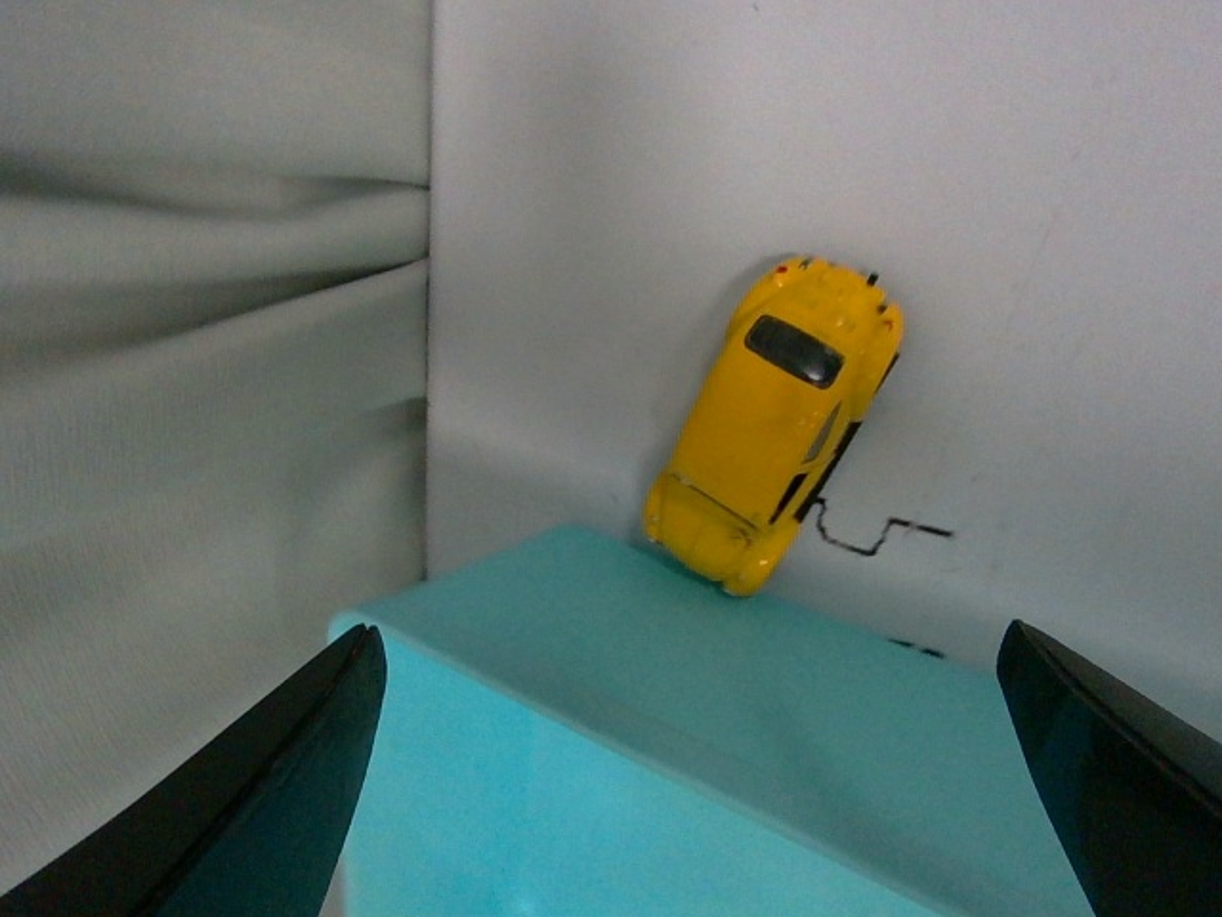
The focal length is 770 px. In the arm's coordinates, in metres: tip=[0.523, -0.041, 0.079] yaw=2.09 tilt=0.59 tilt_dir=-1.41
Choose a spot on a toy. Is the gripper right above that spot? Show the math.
Toy: pixel (776, 421)
Going straight down, the gripper lands at: (911, 406)
Error right in the picture ~ -0.027 m
Error up in the picture ~ -0.001 m
Picture right, in the arm's axes = (cos(yaw), sin(yaw)) = (cos(2.09), sin(2.09)) = (-0.496, 0.868)
Picture up, in the arm's axes = (-sin(yaw), cos(yaw)) = (-0.868, -0.496)
Move = error right * picture right + error up * picture up = -0.027 * (-0.496, 0.868) + (-0.001) * (-0.868, -0.496) = (0.014, -0.023) m
Target = tip + move = (0.523, -0.041) + (0.014, -0.023) = (0.537, -0.064) m
Distance to move = sqrt(0.014**2 + (-0.023)**2) = 0.027 m
Lined up (within 0.02 m)? 0.027 >= 0.02, so no
